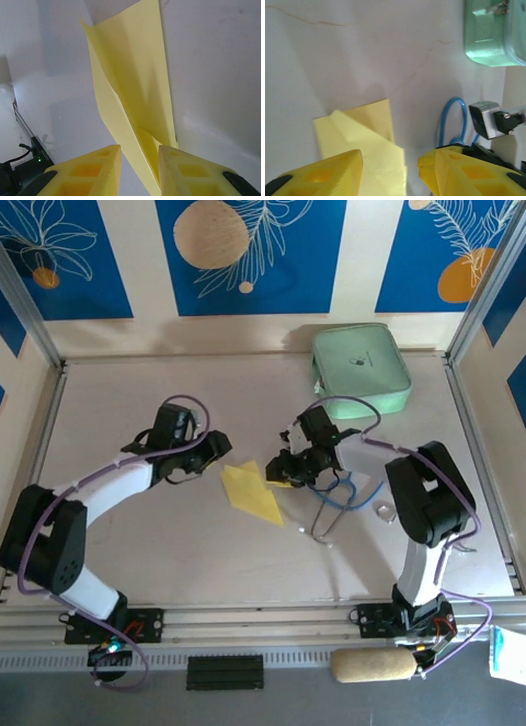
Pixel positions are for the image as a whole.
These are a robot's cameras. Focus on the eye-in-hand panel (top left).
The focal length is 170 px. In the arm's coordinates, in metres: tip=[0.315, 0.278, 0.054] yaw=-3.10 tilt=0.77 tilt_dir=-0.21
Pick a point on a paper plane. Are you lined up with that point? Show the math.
Paper plane: pixel (134, 75)
Where the gripper would land if lowered vertically: (178, 127)
Gap right in the picture: about -0.044 m
Gap up in the picture: about 0.033 m
Picture right, in the arm's axes = (cos(yaw), sin(yaw)) = (cos(-3.10), sin(-3.10)) = (-0.999, -0.042)
Picture up, in the arm's axes = (-sin(yaw), cos(yaw)) = (0.042, -0.999)
Move = gap right * picture right + gap up * picture up = -0.044 * (-0.999, -0.042) + 0.033 * (0.042, -0.999) = (0.045, -0.031) m
New position = tip + move = (0.315, 0.278) + (0.045, -0.031) = (0.360, 0.247) m
Distance to move = sqrt(0.045^2 + (-0.031)^2) = 0.055 m
Lined up (within 0.02 m)? 0.055 >= 0.02, so no
